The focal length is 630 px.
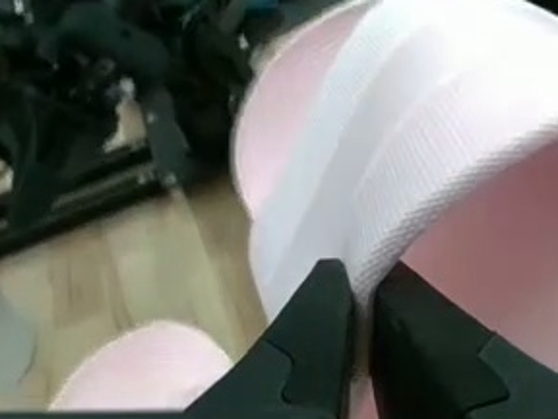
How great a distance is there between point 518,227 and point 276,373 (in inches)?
3.74

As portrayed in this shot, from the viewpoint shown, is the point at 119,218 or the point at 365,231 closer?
the point at 365,231

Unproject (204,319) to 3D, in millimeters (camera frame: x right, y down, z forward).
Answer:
(-56, 82, 478)

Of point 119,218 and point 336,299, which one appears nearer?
point 336,299

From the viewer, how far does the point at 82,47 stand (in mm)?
348

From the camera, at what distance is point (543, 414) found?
58 millimetres

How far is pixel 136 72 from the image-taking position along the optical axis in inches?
14.17

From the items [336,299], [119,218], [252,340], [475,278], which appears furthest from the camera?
[119,218]

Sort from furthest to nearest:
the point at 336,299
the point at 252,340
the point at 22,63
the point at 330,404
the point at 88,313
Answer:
the point at 88,313 > the point at 252,340 > the point at 22,63 > the point at 336,299 > the point at 330,404

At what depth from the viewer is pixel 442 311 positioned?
0.272 ft

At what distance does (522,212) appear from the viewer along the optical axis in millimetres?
141

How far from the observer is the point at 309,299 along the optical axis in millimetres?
88

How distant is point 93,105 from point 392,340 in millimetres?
329

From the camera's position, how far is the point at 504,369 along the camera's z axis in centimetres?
6.7

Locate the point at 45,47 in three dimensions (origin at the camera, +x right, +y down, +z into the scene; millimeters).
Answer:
(-136, -95, 365)

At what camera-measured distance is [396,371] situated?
0.082 m

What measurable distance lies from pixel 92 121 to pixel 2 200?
0.266 meters

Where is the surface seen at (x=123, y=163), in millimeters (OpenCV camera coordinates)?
(-149, -44, 605)

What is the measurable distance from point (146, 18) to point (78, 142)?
0.415 ft

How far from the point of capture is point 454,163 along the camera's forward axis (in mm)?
93

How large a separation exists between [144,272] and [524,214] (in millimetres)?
421

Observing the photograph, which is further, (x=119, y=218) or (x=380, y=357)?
(x=119, y=218)

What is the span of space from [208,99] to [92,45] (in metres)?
0.200
